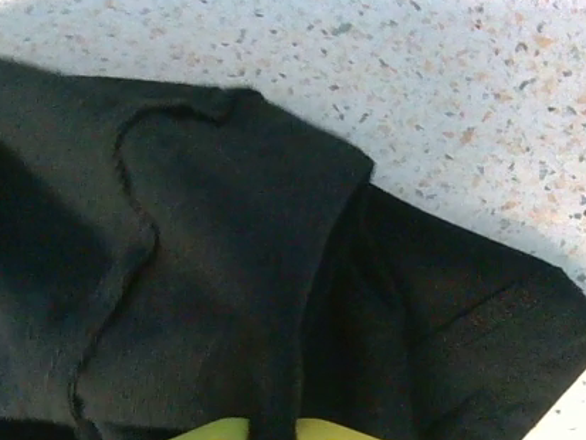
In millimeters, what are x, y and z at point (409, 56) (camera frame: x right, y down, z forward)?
(40, -56, 196)

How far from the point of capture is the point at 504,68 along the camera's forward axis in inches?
7.38

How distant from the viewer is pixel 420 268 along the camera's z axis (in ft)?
0.57

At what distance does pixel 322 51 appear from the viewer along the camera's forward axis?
0.20 metres

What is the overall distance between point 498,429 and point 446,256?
55 millimetres

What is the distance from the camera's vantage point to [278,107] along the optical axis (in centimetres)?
18.7

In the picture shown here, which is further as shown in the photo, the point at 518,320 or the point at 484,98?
the point at 484,98

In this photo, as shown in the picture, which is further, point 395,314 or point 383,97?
point 383,97

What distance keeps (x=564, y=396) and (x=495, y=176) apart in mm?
72

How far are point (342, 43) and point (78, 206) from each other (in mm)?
112

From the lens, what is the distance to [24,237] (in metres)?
0.14

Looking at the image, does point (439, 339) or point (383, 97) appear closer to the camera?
point (439, 339)

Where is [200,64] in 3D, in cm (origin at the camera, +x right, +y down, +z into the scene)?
(-3.6, -6.0, 21.5)

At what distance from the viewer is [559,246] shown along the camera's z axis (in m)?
0.18

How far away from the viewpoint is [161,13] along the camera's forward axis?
0.22 m

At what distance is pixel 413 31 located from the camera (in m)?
0.20

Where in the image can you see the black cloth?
(219,263)
